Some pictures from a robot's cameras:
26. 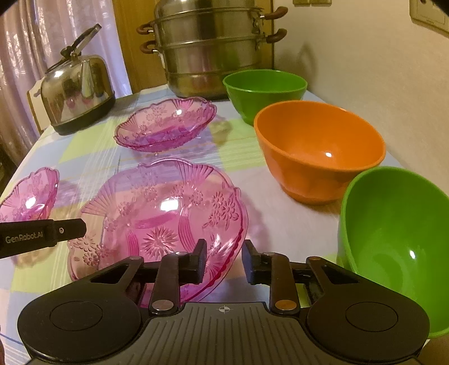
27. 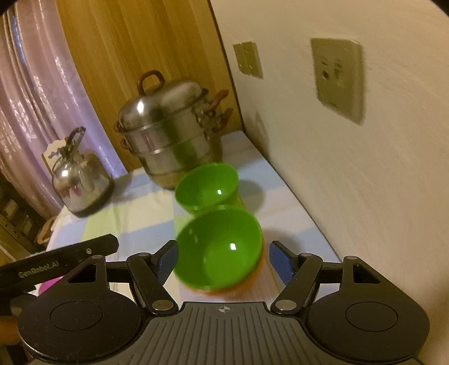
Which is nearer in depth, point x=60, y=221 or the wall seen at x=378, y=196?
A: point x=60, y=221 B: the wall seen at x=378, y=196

B

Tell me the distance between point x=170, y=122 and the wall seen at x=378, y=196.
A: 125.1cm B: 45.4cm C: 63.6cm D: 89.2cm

B

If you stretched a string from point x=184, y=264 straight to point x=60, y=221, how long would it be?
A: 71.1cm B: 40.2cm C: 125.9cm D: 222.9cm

A

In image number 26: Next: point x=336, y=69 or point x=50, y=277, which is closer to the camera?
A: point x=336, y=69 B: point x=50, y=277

B

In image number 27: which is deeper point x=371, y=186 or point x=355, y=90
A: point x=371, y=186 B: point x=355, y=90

A

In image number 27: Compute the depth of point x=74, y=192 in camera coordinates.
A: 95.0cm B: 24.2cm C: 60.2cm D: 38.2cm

C

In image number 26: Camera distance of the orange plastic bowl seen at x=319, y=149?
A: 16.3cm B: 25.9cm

B

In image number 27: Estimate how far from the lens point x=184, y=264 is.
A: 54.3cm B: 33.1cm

B

